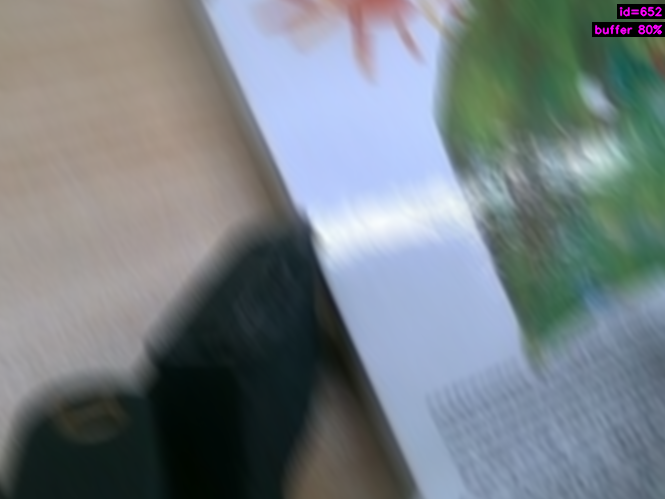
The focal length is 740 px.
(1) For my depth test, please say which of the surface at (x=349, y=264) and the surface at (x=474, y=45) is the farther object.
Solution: The surface at (x=474, y=45).
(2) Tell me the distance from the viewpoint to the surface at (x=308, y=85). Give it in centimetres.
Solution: Around 11.2 cm.
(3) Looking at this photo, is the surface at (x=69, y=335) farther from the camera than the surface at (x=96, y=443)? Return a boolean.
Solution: true
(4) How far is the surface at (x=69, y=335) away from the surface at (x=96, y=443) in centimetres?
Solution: I get 5.0 cm.
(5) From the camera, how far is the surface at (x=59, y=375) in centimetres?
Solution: Somewhere near 10.8 cm.
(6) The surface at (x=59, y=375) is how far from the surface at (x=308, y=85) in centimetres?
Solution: My estimate is 5.5 cm.
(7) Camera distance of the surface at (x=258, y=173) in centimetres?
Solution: I'd estimate 11.9 cm.
